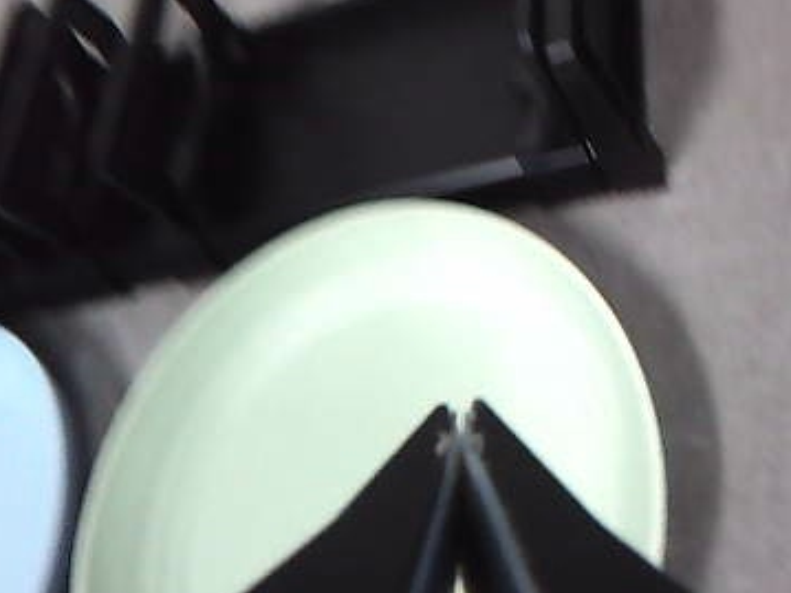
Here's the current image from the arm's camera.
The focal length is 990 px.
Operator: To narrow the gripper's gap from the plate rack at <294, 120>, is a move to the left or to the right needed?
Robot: Left.
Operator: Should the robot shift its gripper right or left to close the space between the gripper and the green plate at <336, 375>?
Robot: Left.
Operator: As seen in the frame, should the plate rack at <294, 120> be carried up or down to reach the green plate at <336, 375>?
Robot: Down.
